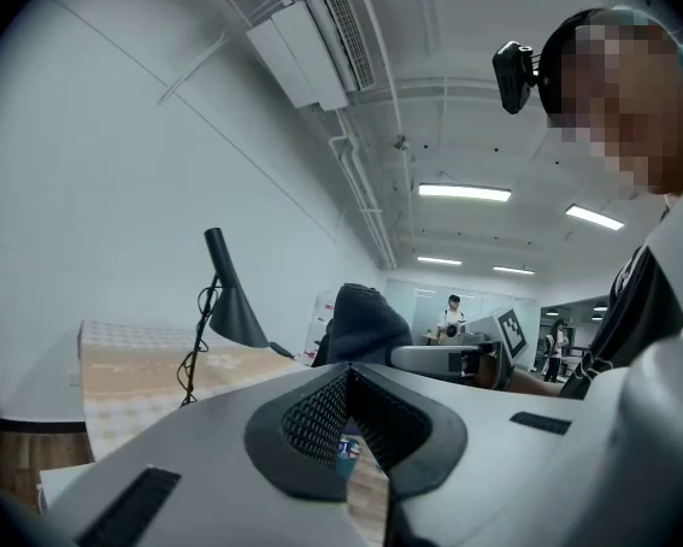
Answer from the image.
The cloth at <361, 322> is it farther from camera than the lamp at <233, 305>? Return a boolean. False
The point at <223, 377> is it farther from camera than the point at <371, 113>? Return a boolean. False
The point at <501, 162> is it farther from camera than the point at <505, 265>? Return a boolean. False
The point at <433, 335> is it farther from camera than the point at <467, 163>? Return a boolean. True
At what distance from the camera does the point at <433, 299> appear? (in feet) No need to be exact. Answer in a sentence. The distance between the lens and the point at <433, 299> is 17ft.
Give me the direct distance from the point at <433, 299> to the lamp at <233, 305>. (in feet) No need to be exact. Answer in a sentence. The 3D distance between the point at <433, 299> and the lamp at <233, 305> comes to 19ft.
